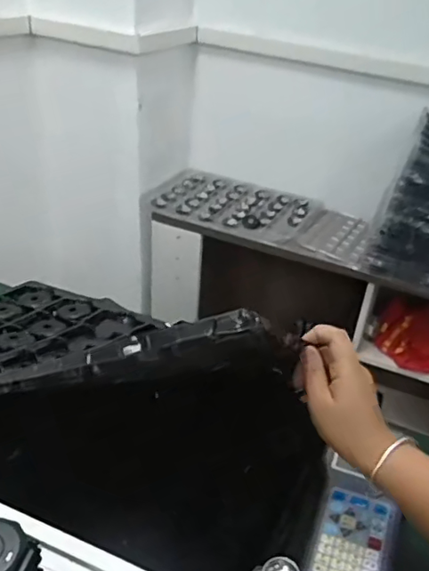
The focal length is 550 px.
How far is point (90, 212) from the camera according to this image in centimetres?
158.8

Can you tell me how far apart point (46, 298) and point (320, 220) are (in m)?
0.876

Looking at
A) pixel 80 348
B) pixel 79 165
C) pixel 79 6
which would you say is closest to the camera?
pixel 80 348

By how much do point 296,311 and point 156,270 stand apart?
1.628ft

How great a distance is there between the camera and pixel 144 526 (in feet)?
1.747

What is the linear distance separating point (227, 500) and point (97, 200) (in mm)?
1140

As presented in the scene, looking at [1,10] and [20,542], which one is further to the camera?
[1,10]

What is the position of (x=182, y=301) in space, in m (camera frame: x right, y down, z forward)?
(-0.088, 0.050, 1.566)

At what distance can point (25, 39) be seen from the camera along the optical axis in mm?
1439

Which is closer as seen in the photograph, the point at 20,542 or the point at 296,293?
the point at 20,542

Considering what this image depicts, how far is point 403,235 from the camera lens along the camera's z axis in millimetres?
1219

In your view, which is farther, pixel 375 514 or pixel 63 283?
pixel 63 283

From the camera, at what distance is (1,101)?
153.4cm

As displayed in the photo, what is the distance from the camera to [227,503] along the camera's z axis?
22.24 inches

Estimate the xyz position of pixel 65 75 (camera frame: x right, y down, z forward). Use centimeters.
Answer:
(-36.6, -51.8, 145.0)

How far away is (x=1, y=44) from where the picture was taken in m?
1.458

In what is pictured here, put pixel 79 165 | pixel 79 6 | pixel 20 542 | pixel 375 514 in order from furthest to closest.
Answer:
pixel 79 165
pixel 79 6
pixel 375 514
pixel 20 542

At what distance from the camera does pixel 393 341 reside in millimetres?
1427

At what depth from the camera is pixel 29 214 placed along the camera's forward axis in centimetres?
165.8

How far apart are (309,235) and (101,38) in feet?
2.194

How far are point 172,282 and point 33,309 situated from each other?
0.774 metres

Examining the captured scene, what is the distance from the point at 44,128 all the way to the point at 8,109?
10.3cm

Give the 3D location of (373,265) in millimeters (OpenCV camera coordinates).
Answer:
(358, -43, 1225)
